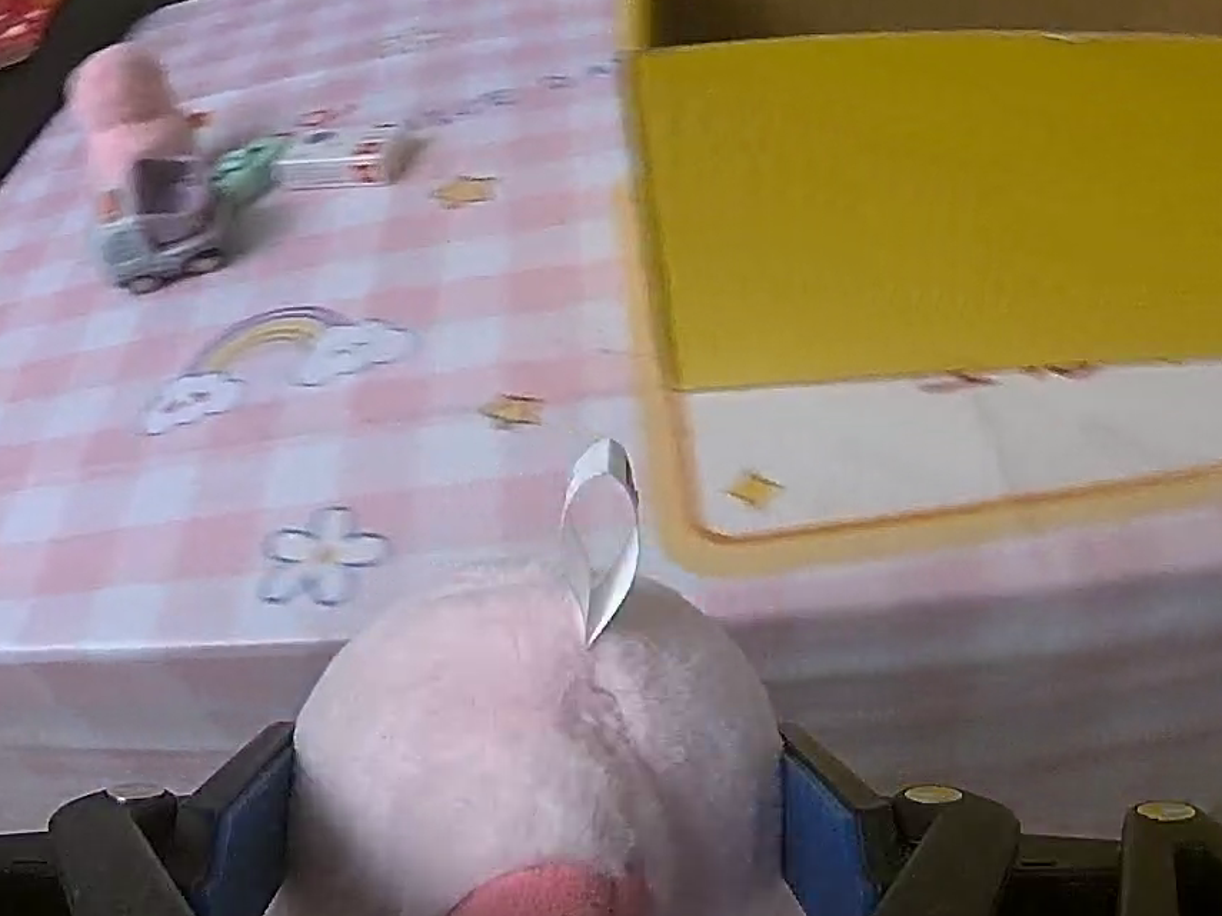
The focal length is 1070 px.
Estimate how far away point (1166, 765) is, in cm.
30.8
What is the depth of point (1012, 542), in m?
0.276
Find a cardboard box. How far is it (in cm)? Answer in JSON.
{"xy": [992, 105], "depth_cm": 25.0}
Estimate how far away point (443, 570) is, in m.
0.308
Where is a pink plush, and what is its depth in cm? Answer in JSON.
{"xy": [532, 828], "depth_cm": 10.2}
